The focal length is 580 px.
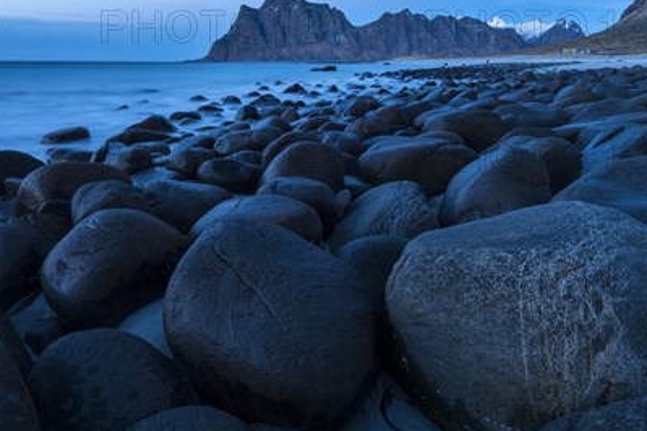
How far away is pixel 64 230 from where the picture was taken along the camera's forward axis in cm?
390

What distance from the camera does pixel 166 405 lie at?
2125 mm

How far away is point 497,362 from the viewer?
2.03 meters

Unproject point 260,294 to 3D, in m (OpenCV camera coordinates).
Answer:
(-0.25, 0.30, 2.24)

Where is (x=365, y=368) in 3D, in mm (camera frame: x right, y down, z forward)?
(156, 587, 2283)

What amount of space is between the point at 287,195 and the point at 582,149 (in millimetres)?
2642

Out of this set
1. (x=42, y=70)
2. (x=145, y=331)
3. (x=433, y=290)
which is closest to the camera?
(x=433, y=290)

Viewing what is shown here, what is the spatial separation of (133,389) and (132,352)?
0.16 metres

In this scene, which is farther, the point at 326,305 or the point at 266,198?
the point at 266,198

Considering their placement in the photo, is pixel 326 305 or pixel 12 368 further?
pixel 326 305

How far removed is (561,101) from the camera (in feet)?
34.4

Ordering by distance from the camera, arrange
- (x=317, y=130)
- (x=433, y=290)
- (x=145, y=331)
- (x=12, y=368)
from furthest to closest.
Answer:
(x=317, y=130)
(x=145, y=331)
(x=433, y=290)
(x=12, y=368)

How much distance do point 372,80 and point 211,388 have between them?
104 ft

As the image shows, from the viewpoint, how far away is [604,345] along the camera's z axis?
6.42 feet

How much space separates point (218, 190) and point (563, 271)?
2950 millimetres

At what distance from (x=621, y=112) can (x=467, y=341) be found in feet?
23.4

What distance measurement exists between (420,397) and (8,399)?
4.73 ft

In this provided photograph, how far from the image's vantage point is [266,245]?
2424 mm

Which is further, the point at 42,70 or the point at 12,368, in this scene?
the point at 42,70

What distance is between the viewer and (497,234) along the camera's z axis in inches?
91.8

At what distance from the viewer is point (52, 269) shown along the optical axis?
295 cm

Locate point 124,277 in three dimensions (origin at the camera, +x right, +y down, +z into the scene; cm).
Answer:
(-102, 32, 290)

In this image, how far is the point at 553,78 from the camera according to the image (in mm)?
19778
